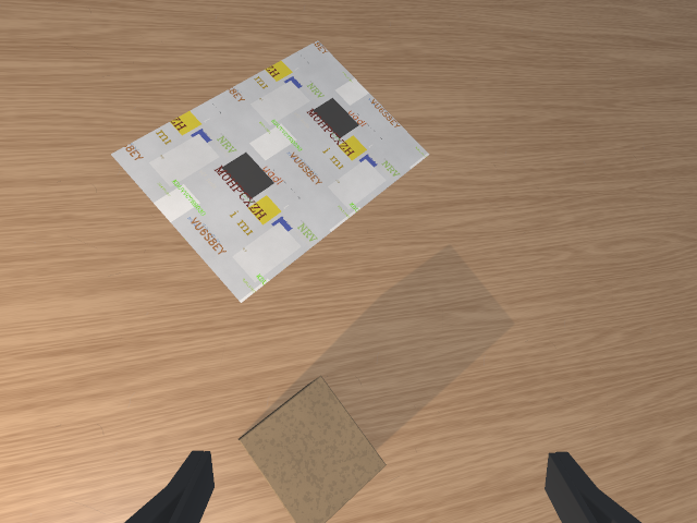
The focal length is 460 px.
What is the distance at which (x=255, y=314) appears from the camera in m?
0.459

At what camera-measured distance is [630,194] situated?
0.633 m

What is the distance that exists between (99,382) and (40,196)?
0.194 metres

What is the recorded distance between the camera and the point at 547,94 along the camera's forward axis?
2.176ft

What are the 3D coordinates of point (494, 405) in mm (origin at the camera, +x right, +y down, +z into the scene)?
(154, 152, 484)

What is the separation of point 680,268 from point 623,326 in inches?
5.38

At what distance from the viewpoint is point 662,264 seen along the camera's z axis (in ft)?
1.980

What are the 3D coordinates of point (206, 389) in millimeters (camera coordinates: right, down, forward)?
(-131, 118, 425)

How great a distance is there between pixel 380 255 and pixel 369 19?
1.143ft

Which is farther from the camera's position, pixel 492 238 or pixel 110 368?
pixel 492 238

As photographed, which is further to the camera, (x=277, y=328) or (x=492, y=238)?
(x=492, y=238)

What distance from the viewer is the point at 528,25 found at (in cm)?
70.6

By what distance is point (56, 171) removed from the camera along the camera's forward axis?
1.516 ft

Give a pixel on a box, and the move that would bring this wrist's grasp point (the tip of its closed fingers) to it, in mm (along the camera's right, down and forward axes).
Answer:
(313, 453), offset (-37, 83, 211)

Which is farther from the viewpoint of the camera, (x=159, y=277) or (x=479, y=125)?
(x=479, y=125)

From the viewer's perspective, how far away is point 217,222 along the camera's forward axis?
18.99 inches

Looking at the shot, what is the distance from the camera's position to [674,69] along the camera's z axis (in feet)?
2.467

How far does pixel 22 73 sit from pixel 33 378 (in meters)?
0.324
